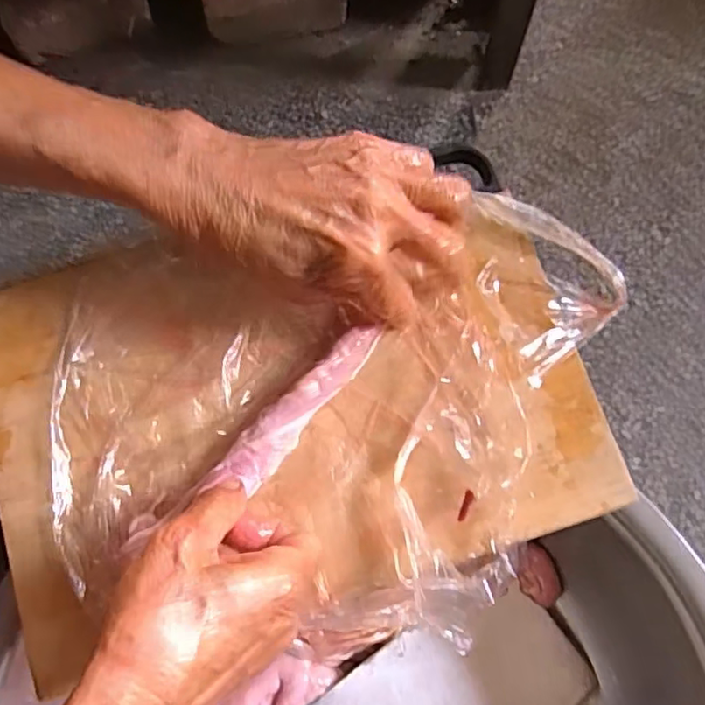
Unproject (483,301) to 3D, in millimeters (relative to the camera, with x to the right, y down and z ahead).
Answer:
(73, -28, 348)

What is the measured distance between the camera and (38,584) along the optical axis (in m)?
0.313

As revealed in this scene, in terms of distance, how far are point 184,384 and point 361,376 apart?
0.327 feet

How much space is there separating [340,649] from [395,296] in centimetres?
25.7

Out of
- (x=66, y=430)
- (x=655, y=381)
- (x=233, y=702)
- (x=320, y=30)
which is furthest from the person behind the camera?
(x=320, y=30)

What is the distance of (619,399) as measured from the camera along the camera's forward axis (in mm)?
481

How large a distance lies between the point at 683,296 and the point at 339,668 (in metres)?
0.391

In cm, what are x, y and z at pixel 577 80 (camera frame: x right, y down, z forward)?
(19.4, -23.4, 54.7)

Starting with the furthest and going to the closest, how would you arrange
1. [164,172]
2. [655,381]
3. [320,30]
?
[320,30]
[655,381]
[164,172]

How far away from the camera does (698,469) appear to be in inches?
18.51

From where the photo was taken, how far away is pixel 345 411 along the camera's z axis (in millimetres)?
336

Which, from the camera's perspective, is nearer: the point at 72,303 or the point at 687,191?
the point at 72,303

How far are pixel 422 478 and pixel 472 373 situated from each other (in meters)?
0.062

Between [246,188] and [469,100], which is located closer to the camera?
[246,188]

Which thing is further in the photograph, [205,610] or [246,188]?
[246,188]

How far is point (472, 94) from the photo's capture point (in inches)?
21.06

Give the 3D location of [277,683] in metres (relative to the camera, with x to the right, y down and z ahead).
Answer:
(-0.051, 0.223, 0.399)

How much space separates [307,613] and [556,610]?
210mm

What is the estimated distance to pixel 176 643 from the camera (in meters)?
0.221

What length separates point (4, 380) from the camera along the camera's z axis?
0.341 metres

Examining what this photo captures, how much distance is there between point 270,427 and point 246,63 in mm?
383

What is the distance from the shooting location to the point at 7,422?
1.092ft

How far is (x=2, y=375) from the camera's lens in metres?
0.341
